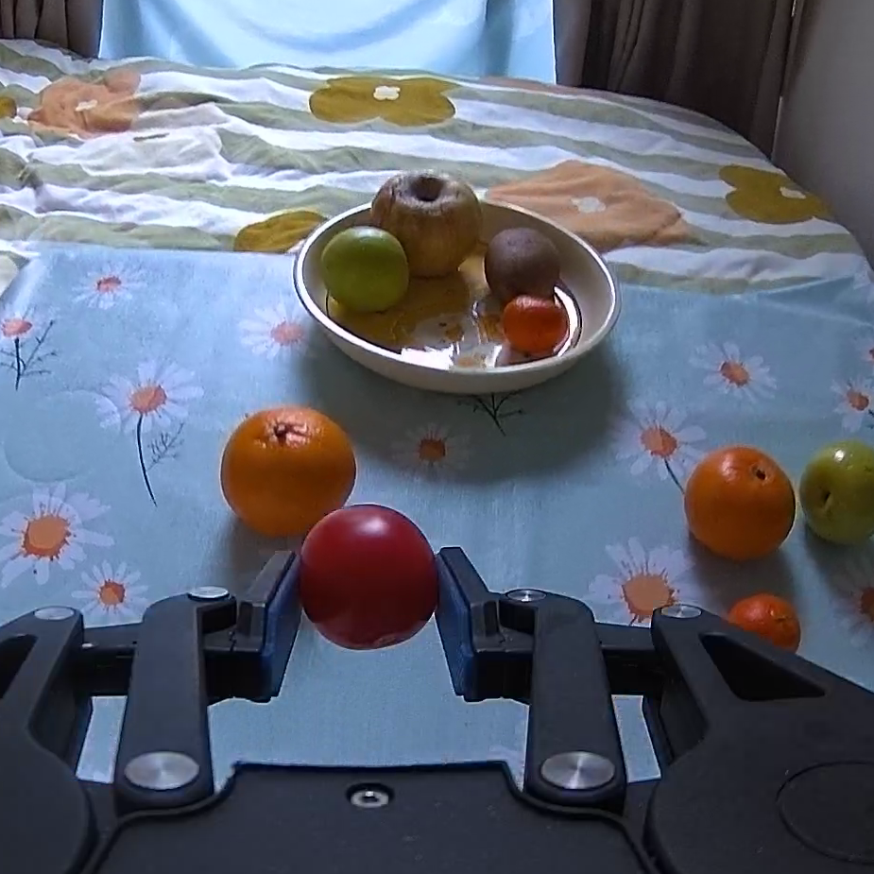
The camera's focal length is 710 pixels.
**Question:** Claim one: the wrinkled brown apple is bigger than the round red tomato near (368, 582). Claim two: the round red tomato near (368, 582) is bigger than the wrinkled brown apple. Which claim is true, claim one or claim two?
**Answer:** Claim one.

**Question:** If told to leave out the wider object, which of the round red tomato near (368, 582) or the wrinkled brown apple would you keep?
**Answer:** The round red tomato.

